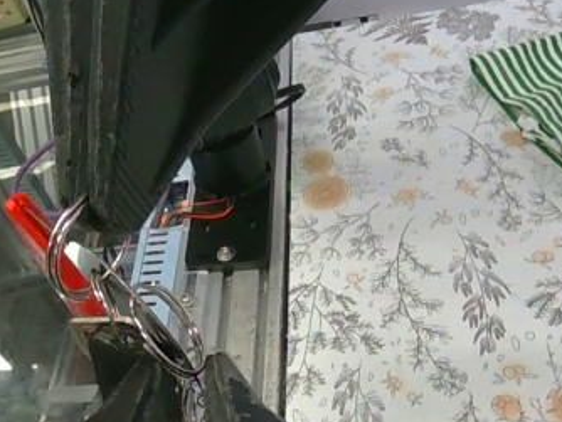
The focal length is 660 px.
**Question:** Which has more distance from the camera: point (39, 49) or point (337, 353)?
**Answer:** point (39, 49)

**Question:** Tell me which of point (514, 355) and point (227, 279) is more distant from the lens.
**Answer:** point (227, 279)

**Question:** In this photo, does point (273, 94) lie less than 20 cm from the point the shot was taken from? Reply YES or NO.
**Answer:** NO

